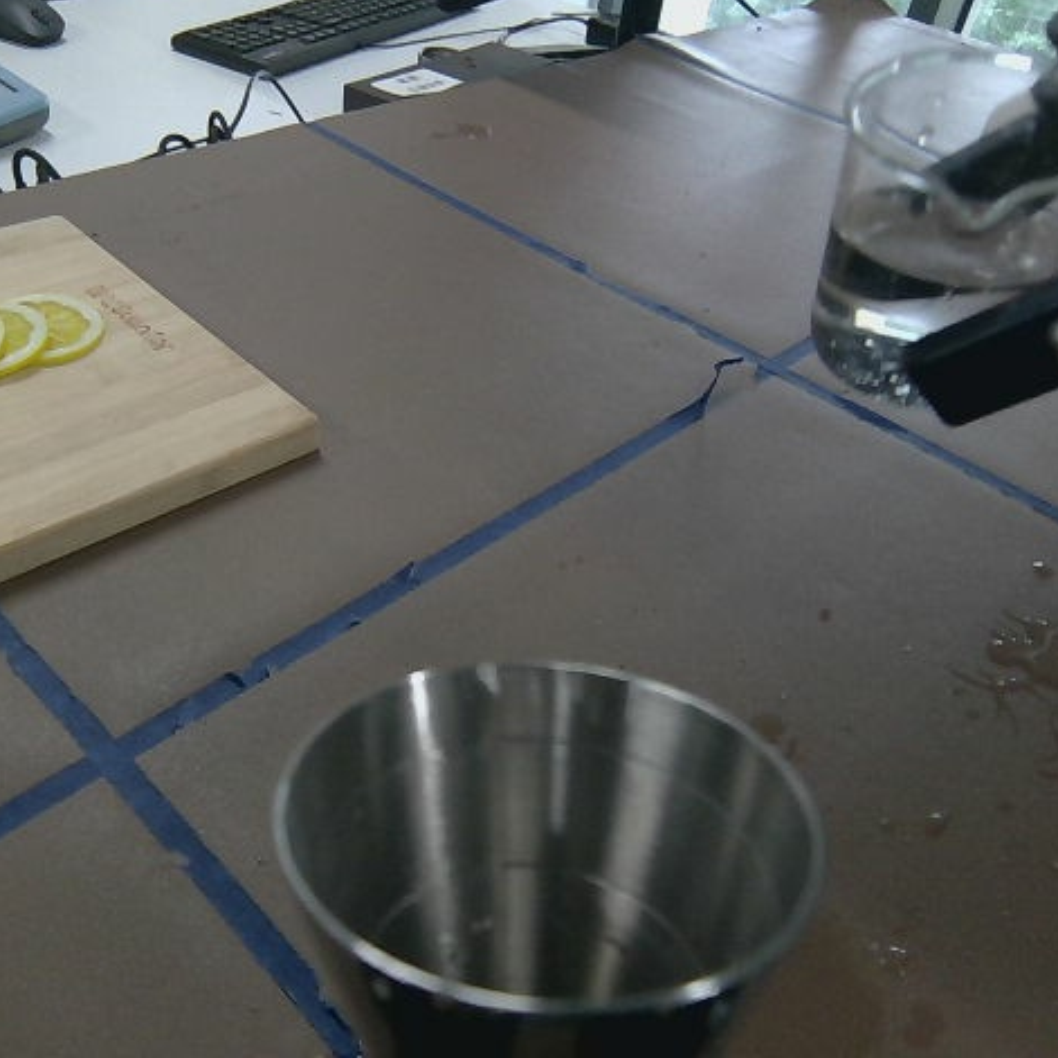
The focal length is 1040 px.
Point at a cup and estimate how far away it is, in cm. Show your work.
Position in the image: (978, 158)
Opposite edges: (843, 164), (1052, 275)
Span in pixels = sqrt((1052 - 843)**2 + (275 - 164)**2) = 237 px
Real span ~ 4.2 cm
Depth = focal length * real span / span in pixels = 1040 * 4.2 / 237 = 18.4 cm
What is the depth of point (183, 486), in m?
0.420
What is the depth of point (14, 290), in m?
0.509
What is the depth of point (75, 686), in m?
0.352
